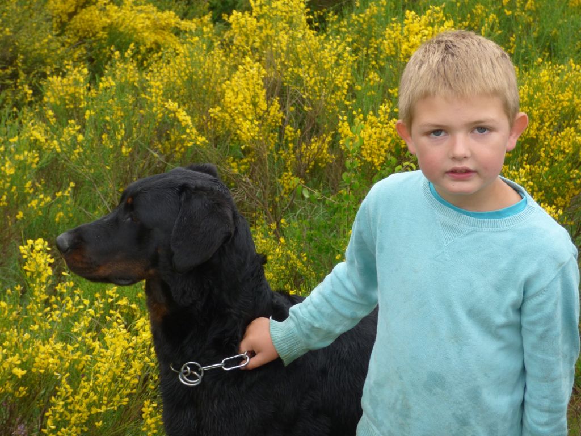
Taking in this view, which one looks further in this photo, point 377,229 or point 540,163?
point 540,163

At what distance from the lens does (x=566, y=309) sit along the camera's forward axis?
186 cm

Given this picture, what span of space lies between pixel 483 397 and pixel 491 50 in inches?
37.2

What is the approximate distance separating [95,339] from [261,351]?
1.44m

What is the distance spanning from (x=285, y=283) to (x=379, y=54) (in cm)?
299

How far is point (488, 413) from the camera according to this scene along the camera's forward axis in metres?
1.99

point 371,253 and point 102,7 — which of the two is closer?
point 371,253

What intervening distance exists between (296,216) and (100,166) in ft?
4.41

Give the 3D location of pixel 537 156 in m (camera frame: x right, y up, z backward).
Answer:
(1.66, 0.41, -4.84)

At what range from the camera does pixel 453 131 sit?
1.87 m

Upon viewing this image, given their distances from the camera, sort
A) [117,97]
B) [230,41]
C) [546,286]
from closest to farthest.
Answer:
[546,286] → [117,97] → [230,41]

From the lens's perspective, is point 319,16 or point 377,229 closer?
point 377,229

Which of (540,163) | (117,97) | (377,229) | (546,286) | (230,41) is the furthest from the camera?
(230,41)

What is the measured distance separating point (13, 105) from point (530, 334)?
5.82 metres

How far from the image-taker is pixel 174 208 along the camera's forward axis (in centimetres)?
264

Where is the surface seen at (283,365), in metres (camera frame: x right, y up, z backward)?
(-0.02, -0.52, -2.55)

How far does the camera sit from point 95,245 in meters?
2.69

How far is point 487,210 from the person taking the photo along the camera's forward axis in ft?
6.44

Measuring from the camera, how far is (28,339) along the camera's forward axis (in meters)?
2.91

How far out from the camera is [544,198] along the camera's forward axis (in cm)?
450

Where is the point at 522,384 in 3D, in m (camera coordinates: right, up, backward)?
(0.65, -0.47, -2.02)

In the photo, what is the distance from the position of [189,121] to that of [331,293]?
2.37 m

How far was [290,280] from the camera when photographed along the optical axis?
4.05 m
